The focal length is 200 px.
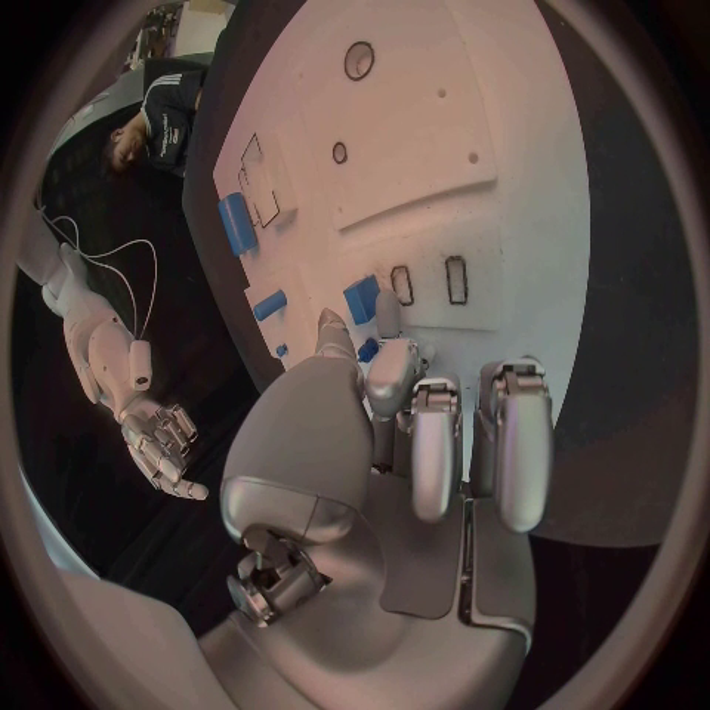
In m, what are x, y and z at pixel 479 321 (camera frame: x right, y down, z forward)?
(0.075, -0.017, 0.111)

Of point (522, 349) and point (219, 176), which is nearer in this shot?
point (522, 349)

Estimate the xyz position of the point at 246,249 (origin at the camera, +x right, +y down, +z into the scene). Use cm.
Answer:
(-13.8, -10.5, 21.2)

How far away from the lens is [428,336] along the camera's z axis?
0.481 ft

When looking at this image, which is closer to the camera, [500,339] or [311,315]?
[500,339]

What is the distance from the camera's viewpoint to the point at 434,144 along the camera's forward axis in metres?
0.08

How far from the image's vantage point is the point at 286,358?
28.5 centimetres

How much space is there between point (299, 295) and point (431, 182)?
0.16 meters

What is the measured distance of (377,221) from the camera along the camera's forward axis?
127mm

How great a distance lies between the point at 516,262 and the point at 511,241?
0.033 ft

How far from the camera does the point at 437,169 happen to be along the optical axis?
0.280ft

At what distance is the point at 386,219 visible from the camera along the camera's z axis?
0.12 m

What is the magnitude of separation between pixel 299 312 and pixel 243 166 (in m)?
0.15

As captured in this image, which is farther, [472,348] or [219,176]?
[219,176]

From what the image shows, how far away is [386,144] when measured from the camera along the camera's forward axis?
0.303 feet

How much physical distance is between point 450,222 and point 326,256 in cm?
10.7

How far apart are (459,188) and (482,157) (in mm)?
19

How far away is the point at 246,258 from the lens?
251 millimetres

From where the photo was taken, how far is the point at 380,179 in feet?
0.34

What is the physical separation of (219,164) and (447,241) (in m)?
0.32

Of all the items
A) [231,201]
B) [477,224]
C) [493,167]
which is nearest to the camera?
[493,167]

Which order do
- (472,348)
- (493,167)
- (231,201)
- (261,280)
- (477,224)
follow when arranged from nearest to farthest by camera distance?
(493,167) → (477,224) → (472,348) → (231,201) → (261,280)

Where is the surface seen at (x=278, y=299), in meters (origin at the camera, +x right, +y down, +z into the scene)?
(-0.089, -0.051, 0.211)
